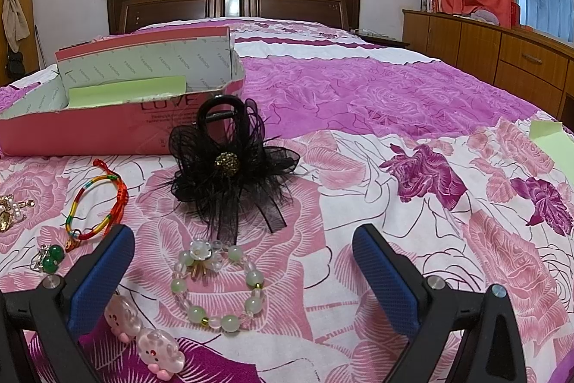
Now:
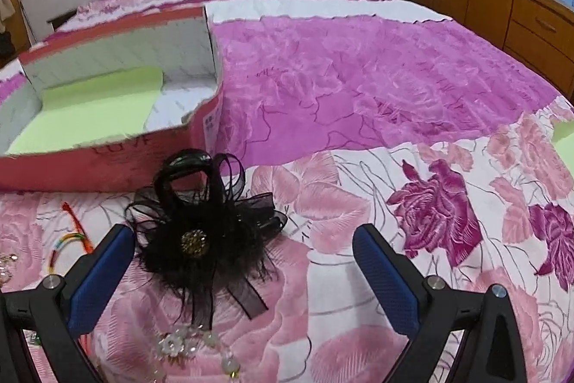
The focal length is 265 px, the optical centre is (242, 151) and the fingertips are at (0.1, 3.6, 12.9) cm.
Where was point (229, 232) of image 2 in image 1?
[254, 162]
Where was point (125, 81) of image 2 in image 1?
[151, 87]
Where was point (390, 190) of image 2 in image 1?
[380, 160]
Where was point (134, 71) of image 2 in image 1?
[161, 79]
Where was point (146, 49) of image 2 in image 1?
[175, 60]
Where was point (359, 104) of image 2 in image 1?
[353, 109]
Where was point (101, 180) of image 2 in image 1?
[136, 141]
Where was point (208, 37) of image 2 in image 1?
[229, 53]
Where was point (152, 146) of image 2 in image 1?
[191, 106]
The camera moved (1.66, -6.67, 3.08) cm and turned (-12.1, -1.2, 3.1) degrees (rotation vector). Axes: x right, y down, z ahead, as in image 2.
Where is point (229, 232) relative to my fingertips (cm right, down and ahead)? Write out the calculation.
In image 1: (254, 162)
Lens distortion: small
Without the rotation = (254, 162) rotated by (12.1, 1.2, -3.1) degrees = (259, 105)
Parallax in y = 105 − 232 = -127 px
Pixels from centre = 105 − 151 = -46 px
Depth = (focal length × move down − pixels from centre × move ahead) ÷ parallax = (265 × (-6.67) − (-46) × 3.08) ÷ (-127) = (-1767.55 − (-141.68)) ÷ (-127) = -1625.87 ÷ (-127) = 12.8 cm
Right of the camera ≈ -0.6 cm
Down from the camera ≈ 4.1 cm
Offset = (right, down, depth) − fingertips = (-0.6, 4.1, 12.8) − (0.1, 3.6, 12.9) = (-0.7, 0.5, -0.1) cm
Between the fingers? yes
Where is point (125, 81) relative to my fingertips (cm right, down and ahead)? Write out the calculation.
In image 1: (151, 87)
Lens distortion: significant, but it mostly cancels in the depth
Without the rotation = (151, 87) rotated by (12.1, 1.2, -3.1) degrees = (145, 30)
Parallax in y = 30 − 81 = -51 px
Pixels from centre = 30 − 151 = -121 px
Depth = (focal length × move down − pixels from centre × move ahead) ÷ parallax = (265 × (-6.67) − (-121) × 3.08) ÷ (-51) = (-1767.55 − (-372.68)) ÷ (-51) = -1394.87 ÷ (-51) = 27.4 cm
Right of the camera ≈ -13.3 cm
Down from the camera ≈ -8.0 cm
Offset = (right, down, depth) − fingertips = (-13.3, -8.0, 27.4) − (0.1, 3.6, 12.9) = (-13.4, -11.6, 14.5) cm
Between the fingers? no
